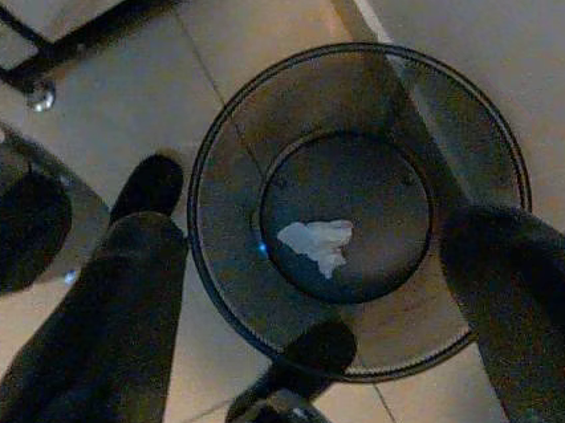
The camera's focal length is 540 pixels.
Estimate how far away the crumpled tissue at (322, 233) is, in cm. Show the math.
Real span ≈ 5.4 cm
Opposite edges: (304, 256), (334, 220)
Apparent span = √((334 − 304)² + (256 − 220)²) = 47 px
Depth = focal length × real span / apparent span = 540 × 5.4 / 47 = 62.0 cm
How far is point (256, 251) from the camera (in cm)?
61.2
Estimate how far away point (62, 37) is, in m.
0.625
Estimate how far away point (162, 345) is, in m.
0.084
